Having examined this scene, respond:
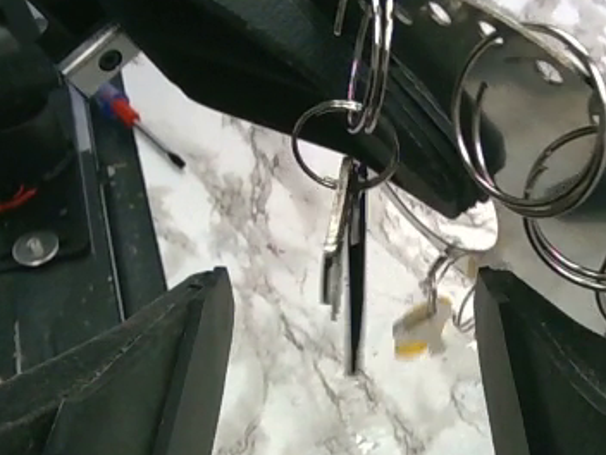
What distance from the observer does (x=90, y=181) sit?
0.53 m

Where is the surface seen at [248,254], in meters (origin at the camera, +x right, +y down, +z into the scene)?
(-0.037, 0.018, 0.484)

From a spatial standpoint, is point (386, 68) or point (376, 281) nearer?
point (386, 68)

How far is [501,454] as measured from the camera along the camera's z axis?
12.1cm

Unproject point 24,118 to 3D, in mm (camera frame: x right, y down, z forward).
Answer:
(-188, -75, 477)

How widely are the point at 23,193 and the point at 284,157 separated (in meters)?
0.19

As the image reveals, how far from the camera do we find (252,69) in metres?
0.13

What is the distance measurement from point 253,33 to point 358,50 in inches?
0.71

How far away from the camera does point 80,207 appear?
0.51 m

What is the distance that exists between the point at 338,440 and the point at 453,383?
78 mm

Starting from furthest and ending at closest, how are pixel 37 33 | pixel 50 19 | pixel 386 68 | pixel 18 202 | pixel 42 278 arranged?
1. pixel 18 202
2. pixel 42 278
3. pixel 37 33
4. pixel 50 19
5. pixel 386 68

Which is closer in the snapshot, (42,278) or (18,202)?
(42,278)

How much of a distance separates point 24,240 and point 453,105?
0.43 meters

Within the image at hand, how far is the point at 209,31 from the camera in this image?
133 mm

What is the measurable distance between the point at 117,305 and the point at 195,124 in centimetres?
18.1

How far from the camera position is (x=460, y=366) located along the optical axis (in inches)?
16.46

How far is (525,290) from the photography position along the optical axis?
0.12m

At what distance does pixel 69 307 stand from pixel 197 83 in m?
0.34

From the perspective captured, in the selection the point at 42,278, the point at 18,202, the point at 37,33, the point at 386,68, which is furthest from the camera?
the point at 18,202

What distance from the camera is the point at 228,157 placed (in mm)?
547

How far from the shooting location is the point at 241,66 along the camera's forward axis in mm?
134

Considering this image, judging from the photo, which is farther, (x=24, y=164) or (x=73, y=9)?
(x=24, y=164)

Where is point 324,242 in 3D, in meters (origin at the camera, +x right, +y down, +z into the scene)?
(0.016, 0.010, 0.488)
